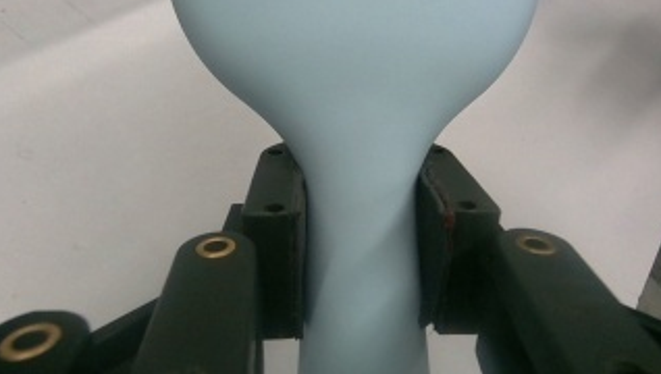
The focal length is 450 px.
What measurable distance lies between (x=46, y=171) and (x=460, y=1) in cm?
16.6

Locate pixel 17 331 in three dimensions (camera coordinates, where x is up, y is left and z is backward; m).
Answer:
(-0.020, 0.042, -0.059)

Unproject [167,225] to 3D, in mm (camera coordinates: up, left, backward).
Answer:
(-15, 62, -170)

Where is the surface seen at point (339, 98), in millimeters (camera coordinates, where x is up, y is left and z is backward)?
(15, -2, -79)

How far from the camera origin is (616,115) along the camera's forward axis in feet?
0.869

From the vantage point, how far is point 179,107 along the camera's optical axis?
8.04 inches

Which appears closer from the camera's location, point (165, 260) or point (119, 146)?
point (165, 260)

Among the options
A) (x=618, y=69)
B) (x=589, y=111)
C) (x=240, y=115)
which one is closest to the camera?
(x=240, y=115)

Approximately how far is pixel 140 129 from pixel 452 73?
0.500ft

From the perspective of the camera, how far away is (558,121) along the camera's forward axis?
251mm

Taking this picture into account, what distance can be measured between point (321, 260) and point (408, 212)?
0.069 feet

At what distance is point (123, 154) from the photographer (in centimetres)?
18.4

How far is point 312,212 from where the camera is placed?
0.094 m

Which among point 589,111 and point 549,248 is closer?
point 549,248

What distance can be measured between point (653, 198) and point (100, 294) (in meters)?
0.260

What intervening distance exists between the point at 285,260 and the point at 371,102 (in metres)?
0.032

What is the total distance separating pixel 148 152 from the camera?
7.37 inches

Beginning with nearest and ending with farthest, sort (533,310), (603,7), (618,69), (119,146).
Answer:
(533,310), (119,146), (618,69), (603,7)

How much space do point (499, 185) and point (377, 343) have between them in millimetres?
156

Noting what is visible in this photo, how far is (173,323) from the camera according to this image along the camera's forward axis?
0.195 ft

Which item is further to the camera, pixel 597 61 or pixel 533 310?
pixel 597 61

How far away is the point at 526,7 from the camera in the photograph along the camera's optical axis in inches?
3.17

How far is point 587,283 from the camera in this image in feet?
0.226
